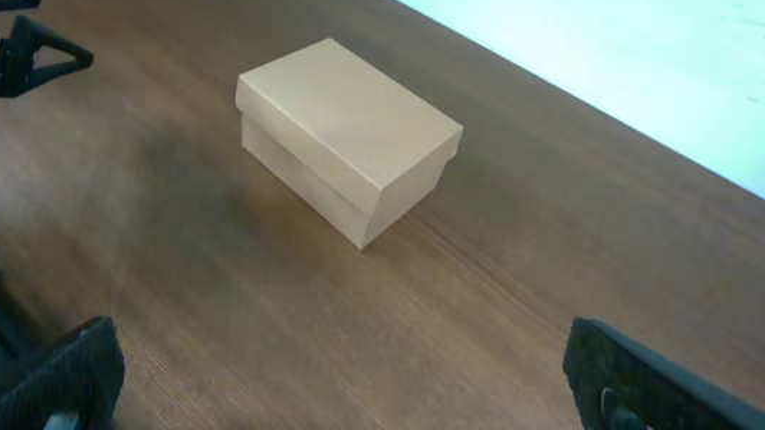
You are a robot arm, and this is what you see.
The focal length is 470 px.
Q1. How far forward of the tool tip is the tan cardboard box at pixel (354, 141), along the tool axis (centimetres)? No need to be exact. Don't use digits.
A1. Thirty-four centimetres

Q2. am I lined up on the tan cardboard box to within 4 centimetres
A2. No

